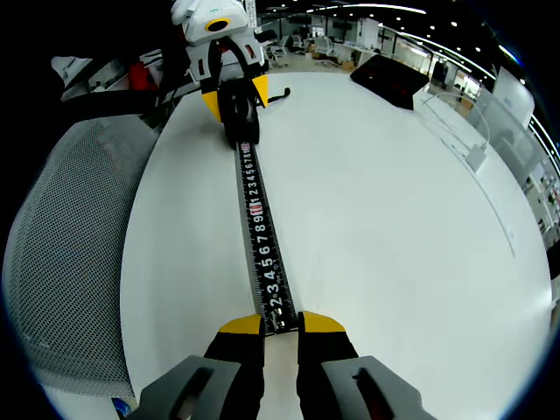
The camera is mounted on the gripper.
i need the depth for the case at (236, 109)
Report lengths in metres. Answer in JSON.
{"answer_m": 0.192}
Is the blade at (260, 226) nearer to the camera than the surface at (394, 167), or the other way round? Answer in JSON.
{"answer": "blade at (260, 226)"}
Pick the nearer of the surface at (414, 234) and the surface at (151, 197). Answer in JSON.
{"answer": "surface at (414, 234)"}
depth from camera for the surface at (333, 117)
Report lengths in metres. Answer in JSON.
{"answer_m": 0.255}
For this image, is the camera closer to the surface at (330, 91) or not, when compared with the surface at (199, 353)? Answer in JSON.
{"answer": false}
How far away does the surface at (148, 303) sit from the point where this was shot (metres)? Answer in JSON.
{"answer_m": 0.127}
